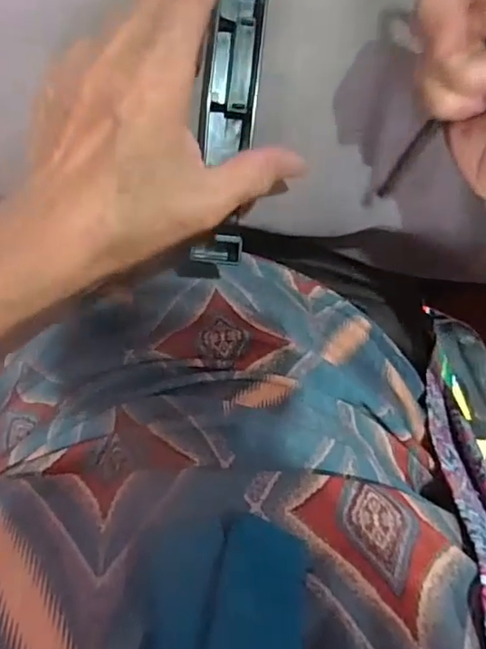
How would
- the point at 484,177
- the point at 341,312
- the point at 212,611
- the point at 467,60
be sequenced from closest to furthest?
the point at 212,611 → the point at 467,60 → the point at 484,177 → the point at 341,312

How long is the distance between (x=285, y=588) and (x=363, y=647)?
0.087 feet

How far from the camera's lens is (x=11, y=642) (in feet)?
0.557

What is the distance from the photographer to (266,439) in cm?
25.6

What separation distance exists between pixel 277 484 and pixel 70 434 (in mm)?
96

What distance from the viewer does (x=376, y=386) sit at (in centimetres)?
31.8

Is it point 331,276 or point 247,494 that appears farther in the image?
point 331,276

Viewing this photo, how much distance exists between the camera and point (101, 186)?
0.708 feet

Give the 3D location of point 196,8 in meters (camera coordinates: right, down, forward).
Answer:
(-0.018, -0.122, 0.208)

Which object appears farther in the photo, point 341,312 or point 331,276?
point 331,276

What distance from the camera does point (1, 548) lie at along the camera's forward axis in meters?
0.199

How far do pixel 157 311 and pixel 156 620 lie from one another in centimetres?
15.9

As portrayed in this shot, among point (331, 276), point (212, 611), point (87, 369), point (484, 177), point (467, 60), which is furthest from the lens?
point (331, 276)

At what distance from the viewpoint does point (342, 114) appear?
0.295 m

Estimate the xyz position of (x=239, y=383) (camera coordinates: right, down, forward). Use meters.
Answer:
(-0.002, 0.027, 0.277)

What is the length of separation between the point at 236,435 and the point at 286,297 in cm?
10.8

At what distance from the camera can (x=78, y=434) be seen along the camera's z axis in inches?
10.15

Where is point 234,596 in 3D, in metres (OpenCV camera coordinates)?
(-0.003, 0.083, 0.188)

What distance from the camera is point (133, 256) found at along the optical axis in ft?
0.757

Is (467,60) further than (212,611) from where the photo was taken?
Yes

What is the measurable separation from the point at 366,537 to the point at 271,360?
90 mm

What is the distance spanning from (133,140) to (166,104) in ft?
0.063

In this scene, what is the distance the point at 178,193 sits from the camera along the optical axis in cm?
22.9
